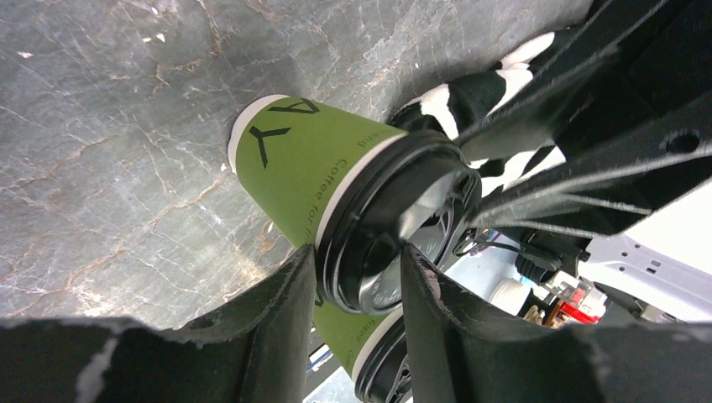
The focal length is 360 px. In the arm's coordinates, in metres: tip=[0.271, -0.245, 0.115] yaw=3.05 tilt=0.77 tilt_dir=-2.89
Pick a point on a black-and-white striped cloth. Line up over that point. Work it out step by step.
Black-and-white striped cloth: pixel (463, 100)
Spot straight below the gripper: (357, 248)
Offset right in the image ≈ 0.181 m
Offset up in the image ≈ -0.004 m
Image right, in the arm's axes = (cos(yaw), sin(yaw)) = (cos(3.05), sin(3.05)) = (-0.996, 0.091)
Image up, in the arm's axes = (-sin(yaw), cos(yaw)) = (-0.091, -0.996)
Move = offset right * image right + offset up * image up = 0.181 * (-0.996, 0.091) + (-0.004) * (-0.091, -0.996) = (-0.180, 0.020) m
Goal = tip + move = (0.271, -0.245) + (-0.180, 0.020) = (0.091, -0.225) m
Distance to move = sqrt((-0.180)^2 + 0.020^2) = 0.181 m
Lined up to begin with (within 0.02 m)? 0.181 >= 0.02, so no
